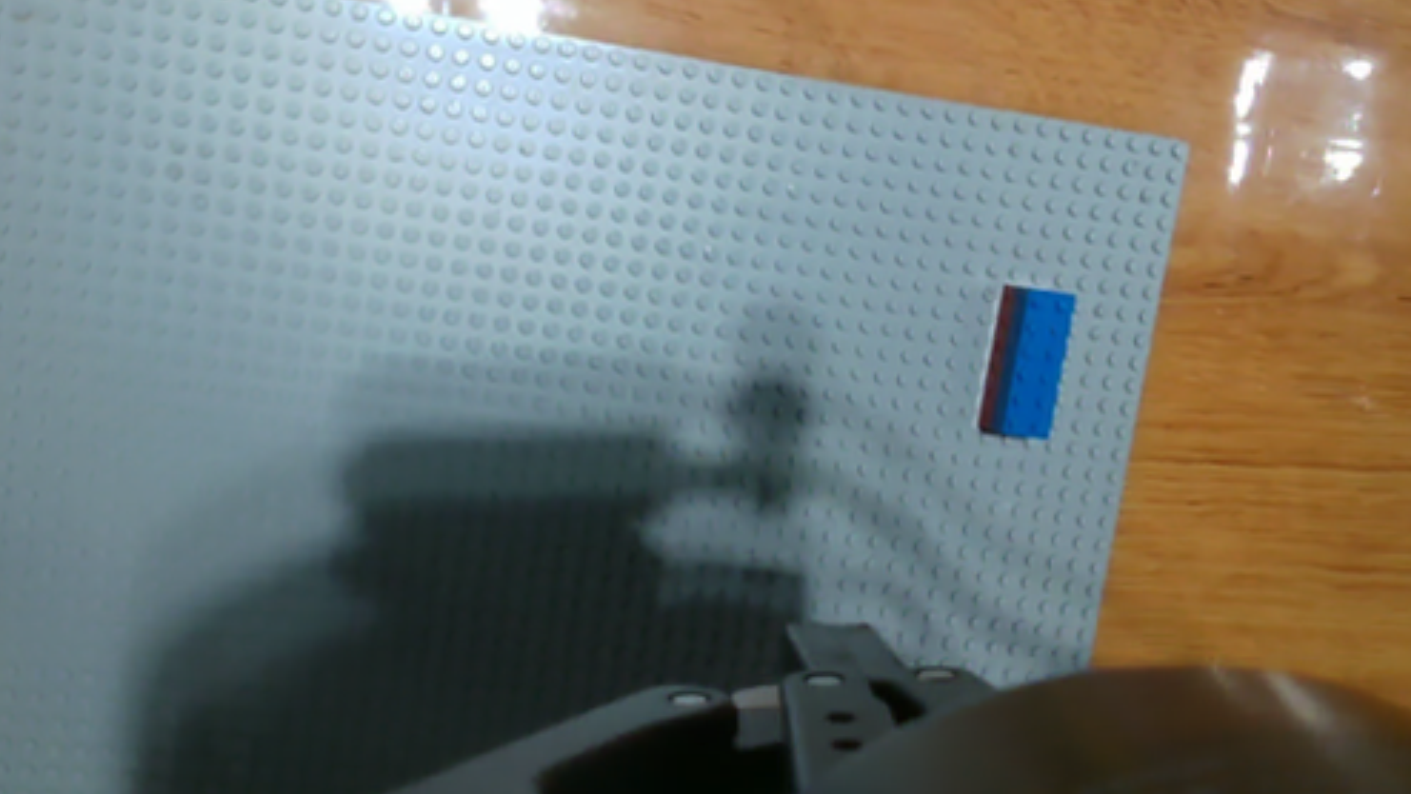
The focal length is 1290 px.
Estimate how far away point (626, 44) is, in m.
0.41
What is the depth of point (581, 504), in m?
0.42
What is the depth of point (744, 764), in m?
0.13
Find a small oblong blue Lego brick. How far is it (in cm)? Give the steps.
Pixel: (1038, 361)
Opposite edges: (1018, 434), (1040, 293)
Span in the image = sqrt((1040 - 1018)**2 + (434 - 293)**2) = 143 px
Real span ~ 4.6 cm
Depth = focal length * real span / span in the image = 1290 * 4.6 / 143 = 41.5 cm
